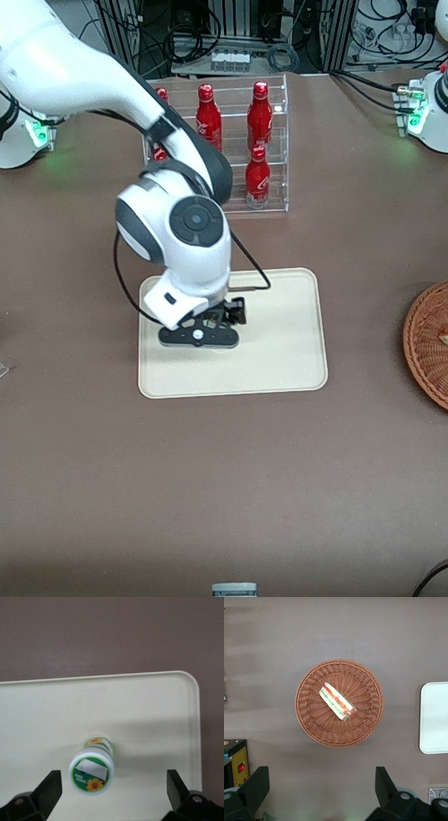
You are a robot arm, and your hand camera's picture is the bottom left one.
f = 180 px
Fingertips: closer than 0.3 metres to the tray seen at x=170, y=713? yes
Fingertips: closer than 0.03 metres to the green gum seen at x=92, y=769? no
